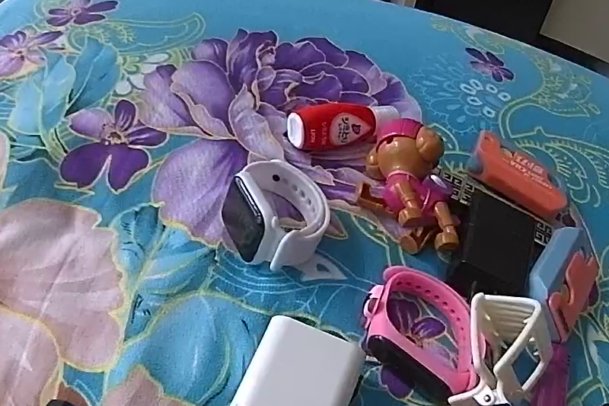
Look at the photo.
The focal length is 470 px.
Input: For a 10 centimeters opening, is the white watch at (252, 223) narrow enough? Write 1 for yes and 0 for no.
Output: 1
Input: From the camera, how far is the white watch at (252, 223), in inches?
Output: Maybe 8.4 inches.
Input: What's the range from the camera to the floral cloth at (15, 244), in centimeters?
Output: I'd say 21.8 centimeters.
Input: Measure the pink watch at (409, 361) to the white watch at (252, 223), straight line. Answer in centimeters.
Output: About 9.3 centimeters.
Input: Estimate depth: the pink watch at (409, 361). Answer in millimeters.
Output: I'd say 190 millimeters.
